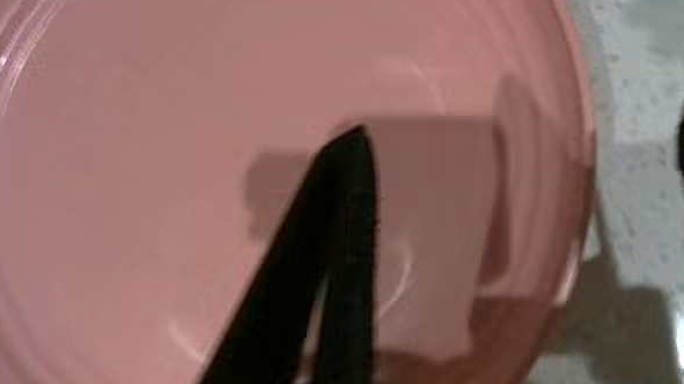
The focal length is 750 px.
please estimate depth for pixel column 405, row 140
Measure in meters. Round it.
0.21 m.
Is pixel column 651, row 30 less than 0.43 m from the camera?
Yes.
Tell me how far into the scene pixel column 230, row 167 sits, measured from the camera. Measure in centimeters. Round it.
22 cm.
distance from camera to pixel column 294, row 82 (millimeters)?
219 mm.
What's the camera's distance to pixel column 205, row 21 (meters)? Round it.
0.23 m.
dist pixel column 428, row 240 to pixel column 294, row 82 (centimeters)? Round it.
6 cm.
